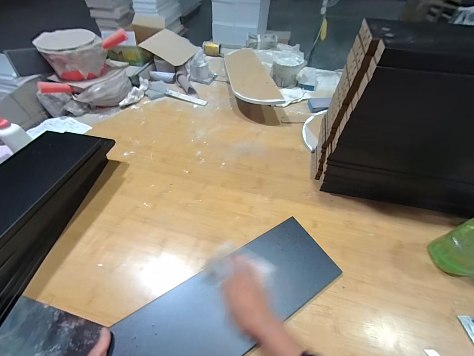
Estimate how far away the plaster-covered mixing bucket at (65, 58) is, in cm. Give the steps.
Edge pixels: (37, 50), (107, 50)
Physical size ≈ 26.6 cm
Apparent size = 107 - 37 = 70 px
Focal length ≈ 210 px
Distance from the camera = focal length * physical size / apparent size = 210 * 26.6 / 70 = 79.8 cm
